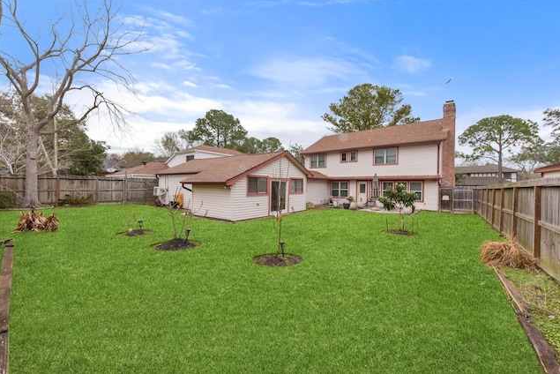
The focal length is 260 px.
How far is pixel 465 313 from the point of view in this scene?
3579 millimetres

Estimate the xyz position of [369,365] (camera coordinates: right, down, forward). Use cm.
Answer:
(88, 175, 259)

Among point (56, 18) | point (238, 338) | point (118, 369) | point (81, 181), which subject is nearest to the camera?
point (118, 369)

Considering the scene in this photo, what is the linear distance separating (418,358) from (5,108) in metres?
27.2

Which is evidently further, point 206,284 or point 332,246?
point 332,246

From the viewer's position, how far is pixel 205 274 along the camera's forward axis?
16.7ft

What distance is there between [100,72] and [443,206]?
20.9m

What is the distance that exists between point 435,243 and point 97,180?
18.4m

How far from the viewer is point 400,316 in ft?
11.6

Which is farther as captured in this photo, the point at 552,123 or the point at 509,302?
the point at 552,123

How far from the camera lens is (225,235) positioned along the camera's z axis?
8662 mm

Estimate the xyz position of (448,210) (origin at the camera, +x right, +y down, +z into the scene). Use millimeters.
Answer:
(10075, 1401, 15770)

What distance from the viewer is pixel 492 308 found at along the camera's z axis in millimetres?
3705

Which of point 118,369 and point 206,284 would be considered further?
point 206,284

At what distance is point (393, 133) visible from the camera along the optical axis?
62.5 ft

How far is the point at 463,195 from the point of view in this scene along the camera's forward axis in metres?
15.5

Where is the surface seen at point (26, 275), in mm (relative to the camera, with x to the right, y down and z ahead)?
(-4684, 1642, 4903)

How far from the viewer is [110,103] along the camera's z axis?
14.7 meters

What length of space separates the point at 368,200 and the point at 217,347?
55.7 feet

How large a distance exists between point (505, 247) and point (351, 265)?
3.39 metres

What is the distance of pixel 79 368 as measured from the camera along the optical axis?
2573 mm

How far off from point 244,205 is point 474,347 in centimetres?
1024

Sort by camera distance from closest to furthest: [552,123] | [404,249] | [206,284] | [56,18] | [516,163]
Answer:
[206,284]
[404,249]
[56,18]
[552,123]
[516,163]
